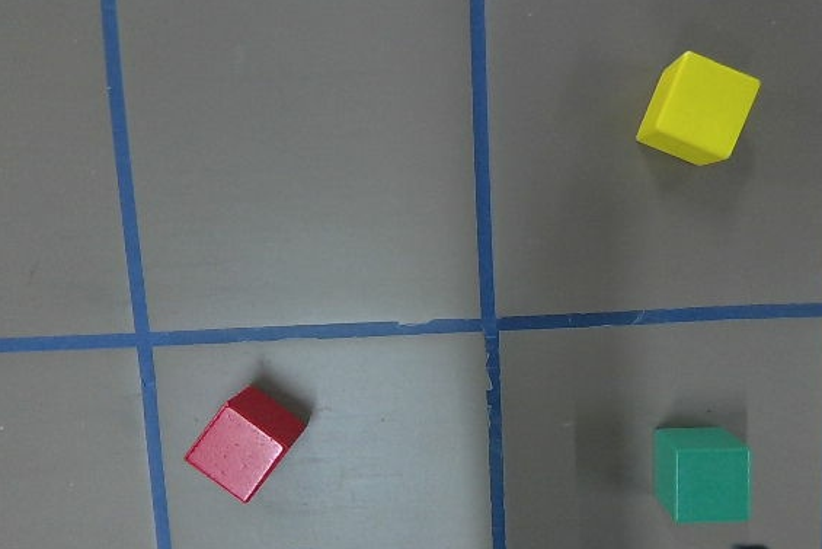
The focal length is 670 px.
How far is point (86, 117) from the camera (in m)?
0.448
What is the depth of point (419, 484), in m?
0.484
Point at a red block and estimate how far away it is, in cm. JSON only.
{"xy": [252, 431], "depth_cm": 43.2}
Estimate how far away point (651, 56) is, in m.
0.447
